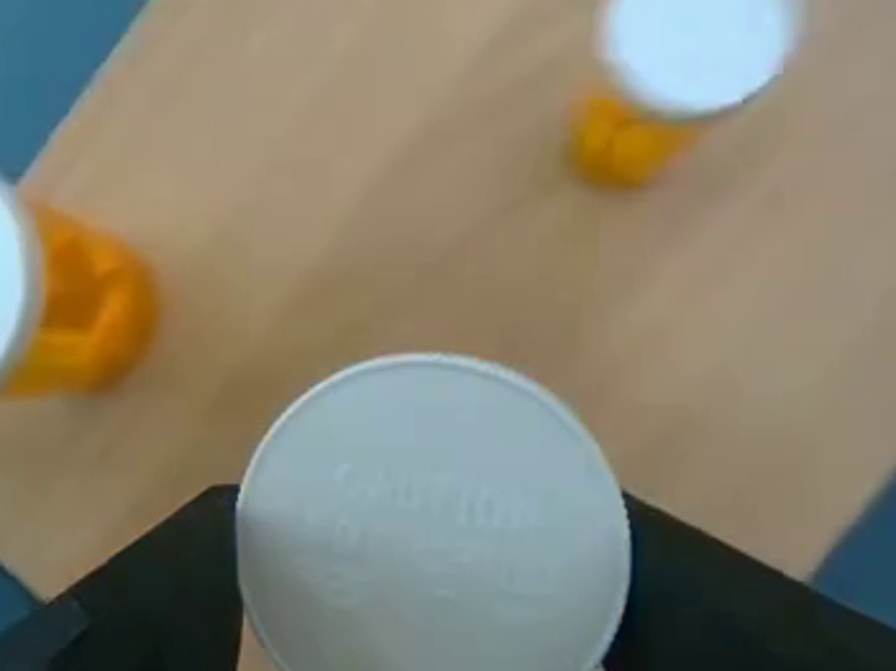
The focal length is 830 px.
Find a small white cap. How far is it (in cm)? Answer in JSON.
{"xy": [431, 516], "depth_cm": 9.0}
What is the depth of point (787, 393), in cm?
18.8
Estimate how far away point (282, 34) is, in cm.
20.2
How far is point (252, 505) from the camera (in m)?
0.09
